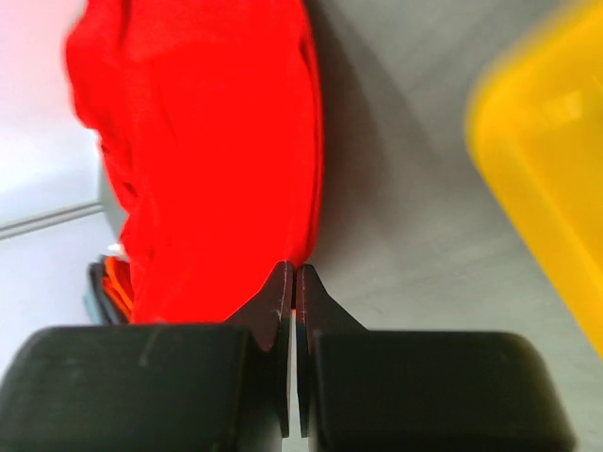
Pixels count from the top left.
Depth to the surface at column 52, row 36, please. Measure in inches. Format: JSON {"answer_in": 18.1}
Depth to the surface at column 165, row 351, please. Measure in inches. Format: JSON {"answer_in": 1.3}
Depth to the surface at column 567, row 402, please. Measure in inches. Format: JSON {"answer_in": 6.6}
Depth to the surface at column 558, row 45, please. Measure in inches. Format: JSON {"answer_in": 3.1}
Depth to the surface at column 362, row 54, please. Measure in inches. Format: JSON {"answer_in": 7.5}
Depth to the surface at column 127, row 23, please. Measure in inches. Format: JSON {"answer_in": 13.4}
